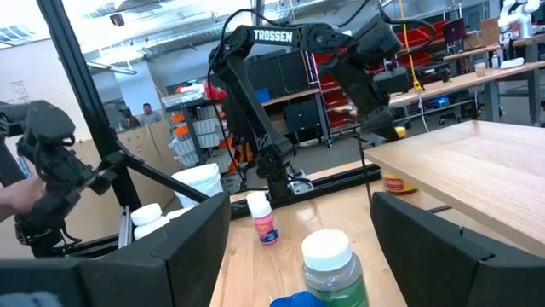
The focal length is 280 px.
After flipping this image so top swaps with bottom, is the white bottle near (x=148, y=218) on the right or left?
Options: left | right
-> left
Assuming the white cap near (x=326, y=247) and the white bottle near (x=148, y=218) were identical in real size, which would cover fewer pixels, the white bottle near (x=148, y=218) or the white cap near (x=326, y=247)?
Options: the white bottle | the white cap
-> the white bottle
